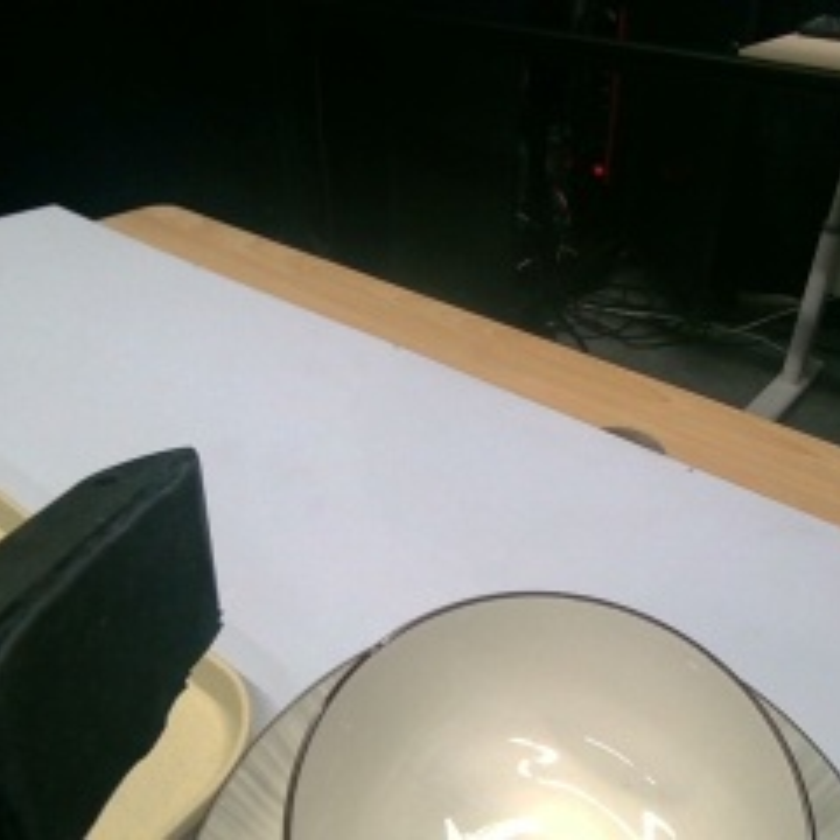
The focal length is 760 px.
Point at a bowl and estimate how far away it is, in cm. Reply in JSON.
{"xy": [540, 719], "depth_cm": 20.7}
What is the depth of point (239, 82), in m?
1.259
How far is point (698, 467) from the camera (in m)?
0.411
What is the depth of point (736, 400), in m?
1.696
